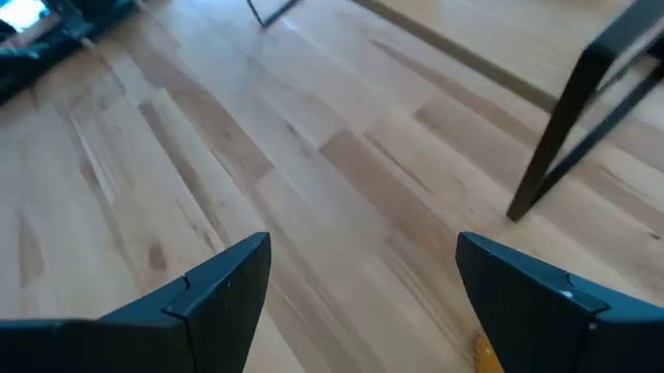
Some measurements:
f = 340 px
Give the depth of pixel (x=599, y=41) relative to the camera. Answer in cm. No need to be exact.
12 cm.
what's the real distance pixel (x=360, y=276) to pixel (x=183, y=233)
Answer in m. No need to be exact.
0.19 m.
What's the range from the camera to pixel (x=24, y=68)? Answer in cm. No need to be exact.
54 cm.
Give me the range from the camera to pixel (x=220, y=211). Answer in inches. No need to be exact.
14 in.
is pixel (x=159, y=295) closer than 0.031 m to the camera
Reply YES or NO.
NO.
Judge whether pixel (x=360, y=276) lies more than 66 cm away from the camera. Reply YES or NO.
NO.
